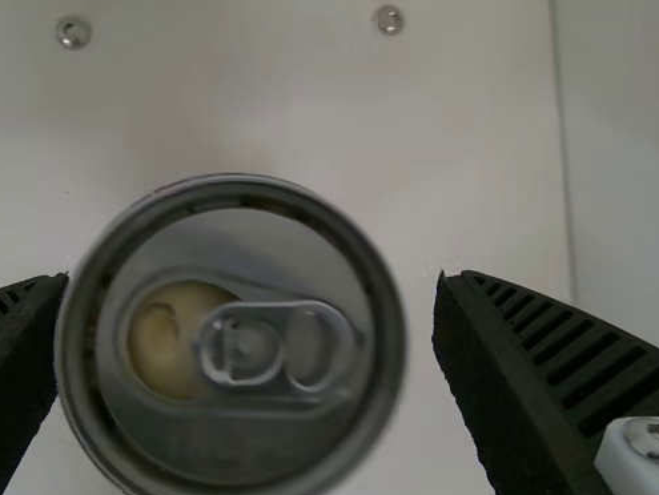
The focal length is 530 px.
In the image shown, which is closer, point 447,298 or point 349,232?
point 349,232

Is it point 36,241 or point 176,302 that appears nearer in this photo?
point 176,302

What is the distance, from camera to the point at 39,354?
0.093m

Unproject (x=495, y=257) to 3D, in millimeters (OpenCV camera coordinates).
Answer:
(80, 5, 258)

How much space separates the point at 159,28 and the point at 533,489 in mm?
216

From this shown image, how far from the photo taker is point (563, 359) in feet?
0.275

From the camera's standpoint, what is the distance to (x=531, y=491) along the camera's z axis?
73 millimetres

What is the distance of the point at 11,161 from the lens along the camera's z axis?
205 millimetres

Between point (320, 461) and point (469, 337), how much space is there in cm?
3.5

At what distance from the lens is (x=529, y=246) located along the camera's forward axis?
262 millimetres

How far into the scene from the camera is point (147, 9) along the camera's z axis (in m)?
0.216

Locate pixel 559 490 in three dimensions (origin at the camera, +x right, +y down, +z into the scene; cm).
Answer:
(2.8, 3.0, 6.5)

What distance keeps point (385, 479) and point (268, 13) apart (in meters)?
0.220

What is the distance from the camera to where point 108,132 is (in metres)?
0.214

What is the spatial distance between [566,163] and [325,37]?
0.133m

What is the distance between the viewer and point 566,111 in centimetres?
26.3

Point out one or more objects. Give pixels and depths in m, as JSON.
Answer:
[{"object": "table", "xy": [479, 111], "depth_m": 0.254}]

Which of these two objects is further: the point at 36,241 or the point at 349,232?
the point at 36,241
